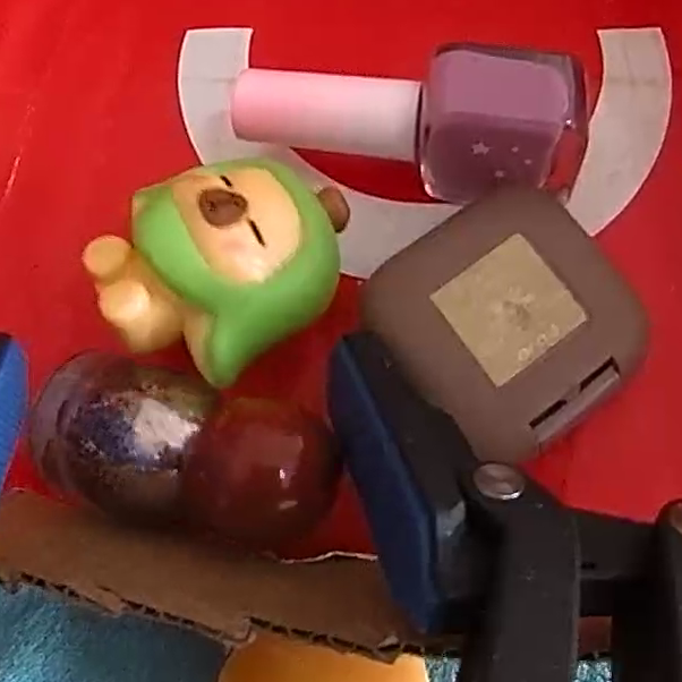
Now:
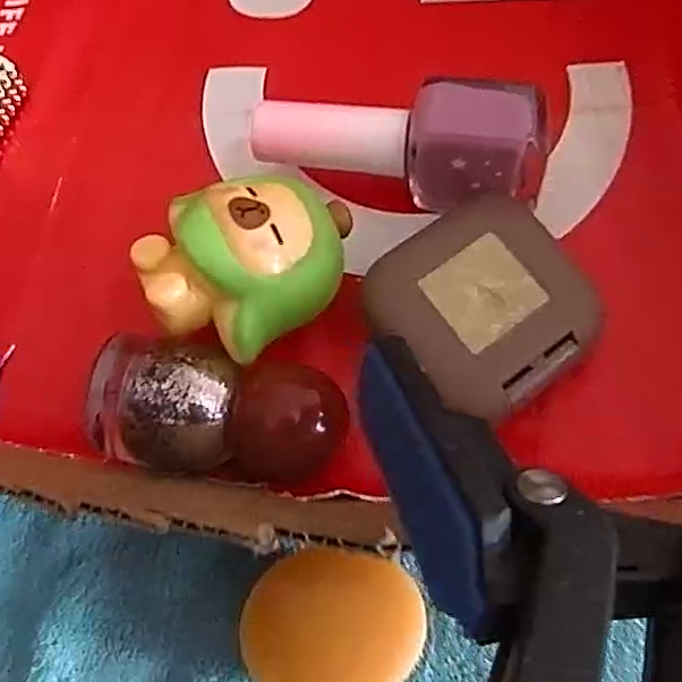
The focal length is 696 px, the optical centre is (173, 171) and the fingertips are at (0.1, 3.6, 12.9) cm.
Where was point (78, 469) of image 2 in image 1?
[24, 520]
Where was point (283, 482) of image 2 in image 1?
[265, 541]
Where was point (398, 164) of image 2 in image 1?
[406, 146]
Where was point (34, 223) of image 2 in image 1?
out of view
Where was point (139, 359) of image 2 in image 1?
[96, 385]
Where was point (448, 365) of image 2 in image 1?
[463, 396]
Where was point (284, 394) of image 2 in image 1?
[265, 437]
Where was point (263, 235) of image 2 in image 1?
[239, 234]
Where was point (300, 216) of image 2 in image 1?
[286, 210]
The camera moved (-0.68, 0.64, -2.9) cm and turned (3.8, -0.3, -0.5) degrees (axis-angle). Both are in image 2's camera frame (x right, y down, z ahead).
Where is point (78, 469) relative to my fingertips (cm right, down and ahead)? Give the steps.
Same point in image 1: (24, 520)
Lens distortion: too large to triangulate
Estimated depth ~ 14.1 cm
Right of the camera ~ -2.1 cm
Down from the camera ~ 6.5 cm
Offset = (right, down, depth) - fingertips = (-2.1, 6.5, 14.1) - (0.1, 3.6, 12.9) = (-2.2, 2.9, 1.2) cm
Between the fingers? no
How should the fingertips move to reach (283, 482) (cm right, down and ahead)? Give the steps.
Same point in image 1: (265, 541)
Lens distortion: significant, but it mostly cancels in the depth
With the camera's turn undone = (265, 541) rotated by (-3.8, 0.3, 0.5) degrees = (269, 604)
Shift in y = 604 - 482 = 122 px
Pixels from centre = 604 - 171 = 433 px
Depth = (focal length * move down - pixels from centre * move ahead) / shift = (696 * 0.64 - 433 * (-2.9)) / 122 = (445.44 - (-1255.7)) / 122 = 1701.14 / 122 = 13.9 cm
Right of the camera ~ 2.4 cm
Down from the camera ~ 6.7 cm
Offset = (right, down, depth) - fingertips = (2.4, 6.7, 13.9) - (0.1, 3.6, 12.9) = (2.3, 3.1, 1.0) cm
Between the fingers? no
